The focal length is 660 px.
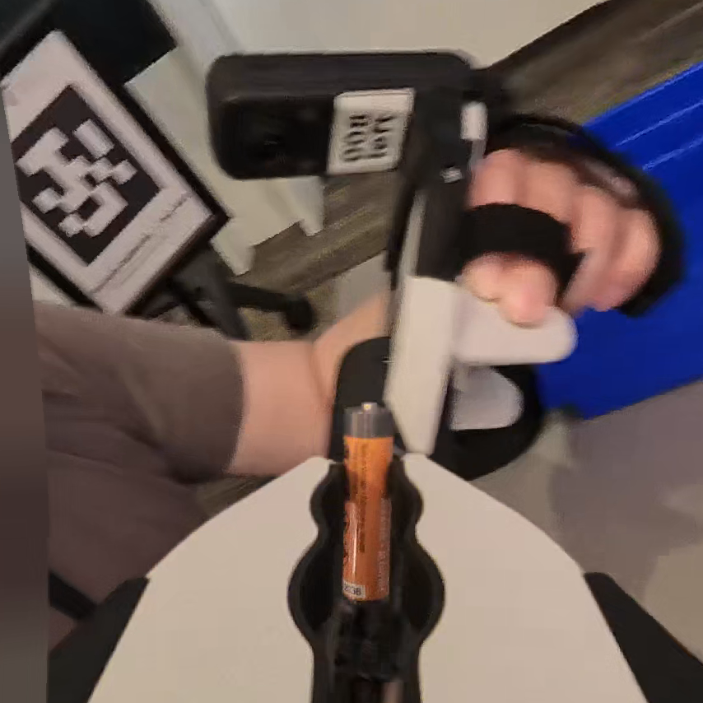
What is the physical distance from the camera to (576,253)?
9.26 inches

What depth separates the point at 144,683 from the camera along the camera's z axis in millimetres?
73

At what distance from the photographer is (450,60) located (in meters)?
0.302

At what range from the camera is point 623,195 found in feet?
0.900

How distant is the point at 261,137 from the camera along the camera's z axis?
290 mm

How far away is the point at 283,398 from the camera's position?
0.505m

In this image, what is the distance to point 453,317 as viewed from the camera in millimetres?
218

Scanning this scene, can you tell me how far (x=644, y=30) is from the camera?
249.5cm

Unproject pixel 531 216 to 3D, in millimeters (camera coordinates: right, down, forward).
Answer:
(60, -41, 232)

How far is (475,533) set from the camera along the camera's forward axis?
0.100 metres

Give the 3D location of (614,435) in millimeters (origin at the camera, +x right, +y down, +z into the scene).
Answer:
(184, 62, 454)

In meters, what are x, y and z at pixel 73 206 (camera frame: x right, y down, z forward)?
(-0.348, -0.167, 0.915)
